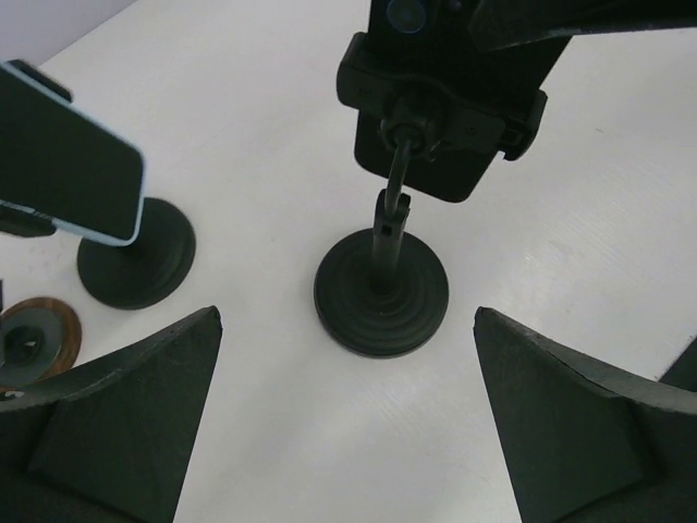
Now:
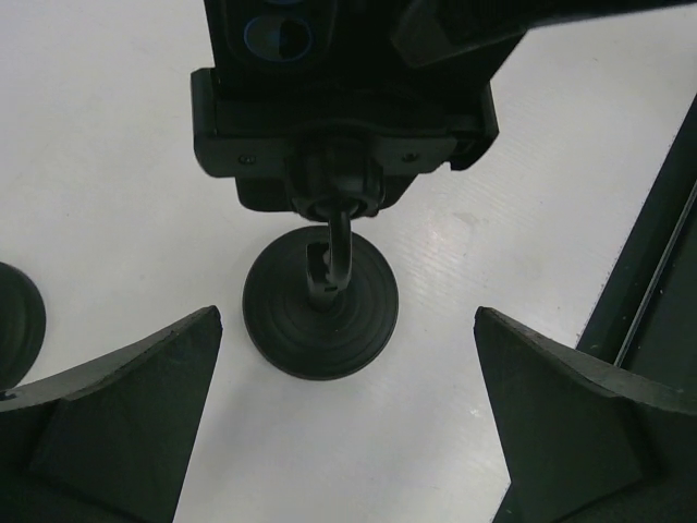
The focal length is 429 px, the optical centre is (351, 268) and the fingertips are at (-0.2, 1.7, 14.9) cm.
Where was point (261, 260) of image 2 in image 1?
[346, 242]
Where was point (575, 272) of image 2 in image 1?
[664, 319]
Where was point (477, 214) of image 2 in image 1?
[573, 246]
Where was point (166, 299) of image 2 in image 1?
[282, 260]
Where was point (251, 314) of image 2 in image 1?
[320, 286]
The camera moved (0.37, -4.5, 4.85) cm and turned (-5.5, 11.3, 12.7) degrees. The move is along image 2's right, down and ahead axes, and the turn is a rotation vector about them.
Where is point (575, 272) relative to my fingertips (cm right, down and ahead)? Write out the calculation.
Same point in image 1: (664, 319)
Lens distortion: small
Corrected for the turn = (664, 319) rotated by (5.5, -11.3, -12.7) degrees = (549, 221)
Disparity in y = 221 - 272 = -51 px
Pixels from centre = 221 - 268 = -47 px
Depth = (focal length · move down - pixels from centre · move ahead) / disparity = (429 · (-4.5) - (-47) · 4.85) / (-51) = (-1930.5 - (-227.95)) / (-51) = -1702.55 / (-51) = 33.4 cm
Right of the camera ≈ 17.7 cm
Down from the camera ≈ 0.4 cm
From the fingertips = (right, down, depth) - fingertips = (17.7, 0.4, 33.4) - (-0.2, 1.7, 14.9) = (17.9, -1.3, 18.5) cm
Between the fingers? no
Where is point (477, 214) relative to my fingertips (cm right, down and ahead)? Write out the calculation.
Same point in image 1: (573, 246)
Lens distortion: small
Corrected for the turn = (573, 246) rotated by (5.5, -11.3, -12.7) degrees = (464, 171)
Disparity in y = 171 - 214 = -43 px
Pixels from centre = 171 - 268 = -97 px
Depth = (focal length · move down - pixels from centre · move ahead) / disparity = (429 · (-4.5) - (-97) · 4.85) / (-43) = (-1930.5 - (-470.45)) / (-43) = -1460.05 / (-43) = 34.0 cm
Right of the camera = (x - centre x) · depth / focal length = (477 - 351) · 34.0 / 429 = 10.0 cm
Down from the camera = (y - centre y) · depth / focal length = (214 - 268) · 34.0 / 429 = -4.3 cm
From the fingertips = (right, down, depth) - fingertips = (10.0, -4.3, 34.0) - (-0.2, 1.7, 14.9) = (10.2, -6.0, 19.1) cm
Between the fingers? no
